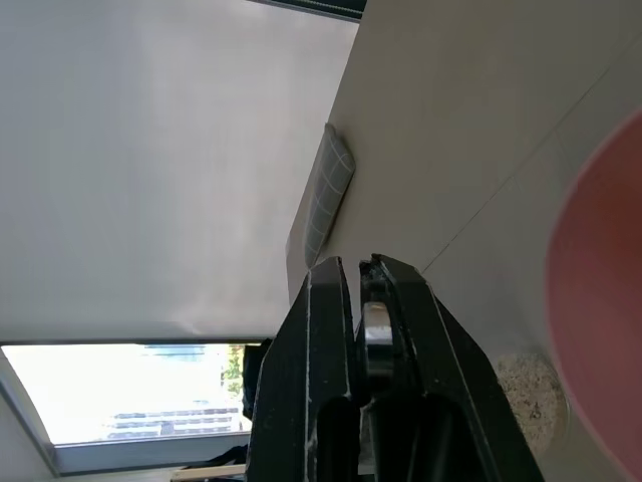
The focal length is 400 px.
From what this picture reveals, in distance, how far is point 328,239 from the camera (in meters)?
0.663

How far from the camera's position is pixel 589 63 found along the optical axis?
0.207 m

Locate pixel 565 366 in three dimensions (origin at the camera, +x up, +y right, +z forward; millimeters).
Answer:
(-47, 93, 147)

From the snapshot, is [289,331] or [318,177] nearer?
[289,331]

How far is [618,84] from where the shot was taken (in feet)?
0.627

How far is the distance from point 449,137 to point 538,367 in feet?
0.622

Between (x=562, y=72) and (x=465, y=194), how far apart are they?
10.5 centimetres

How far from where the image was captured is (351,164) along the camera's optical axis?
0.547 metres

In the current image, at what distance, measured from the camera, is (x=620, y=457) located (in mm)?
128

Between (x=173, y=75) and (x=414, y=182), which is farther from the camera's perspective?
(x=173, y=75)

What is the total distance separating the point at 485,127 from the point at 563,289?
0.166 meters

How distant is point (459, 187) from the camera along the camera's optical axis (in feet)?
1.031

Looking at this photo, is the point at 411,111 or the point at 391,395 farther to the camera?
the point at 411,111

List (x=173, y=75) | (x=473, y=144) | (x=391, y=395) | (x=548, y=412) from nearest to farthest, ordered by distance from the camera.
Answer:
(x=391, y=395) → (x=548, y=412) → (x=473, y=144) → (x=173, y=75)

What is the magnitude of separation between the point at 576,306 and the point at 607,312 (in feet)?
0.041

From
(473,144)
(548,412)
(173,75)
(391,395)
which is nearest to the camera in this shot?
(391,395)

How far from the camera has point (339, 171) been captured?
0.558 meters

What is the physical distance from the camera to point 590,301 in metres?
0.159

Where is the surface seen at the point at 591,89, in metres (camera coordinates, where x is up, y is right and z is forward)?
(0.079, 0.144, 0.205)

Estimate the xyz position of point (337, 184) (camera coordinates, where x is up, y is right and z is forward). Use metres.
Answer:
(0.081, 0.030, 0.569)

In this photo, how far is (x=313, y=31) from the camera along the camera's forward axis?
0.751 m

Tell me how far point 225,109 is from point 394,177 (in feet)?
1.919

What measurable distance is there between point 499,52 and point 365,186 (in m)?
0.252
